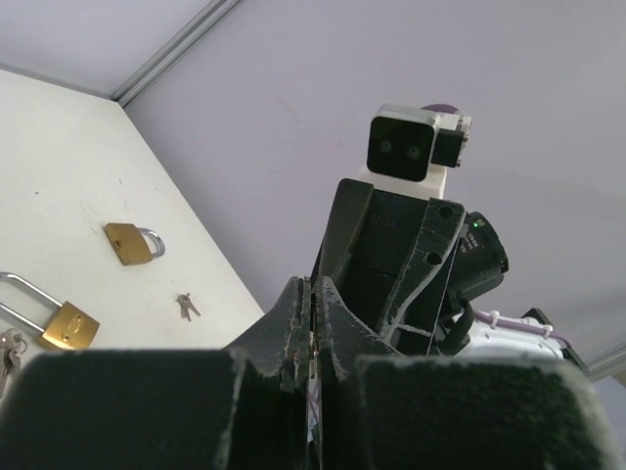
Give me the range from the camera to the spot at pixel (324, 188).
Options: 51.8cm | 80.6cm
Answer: 80.6cm
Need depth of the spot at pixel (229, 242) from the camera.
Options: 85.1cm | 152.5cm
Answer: 85.1cm
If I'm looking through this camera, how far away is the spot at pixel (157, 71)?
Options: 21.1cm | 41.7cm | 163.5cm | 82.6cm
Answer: 82.6cm
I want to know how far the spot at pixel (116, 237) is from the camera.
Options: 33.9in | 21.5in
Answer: 21.5in
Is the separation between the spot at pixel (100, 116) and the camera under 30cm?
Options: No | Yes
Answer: No
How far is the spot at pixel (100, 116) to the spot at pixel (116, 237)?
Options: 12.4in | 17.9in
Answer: 12.4in
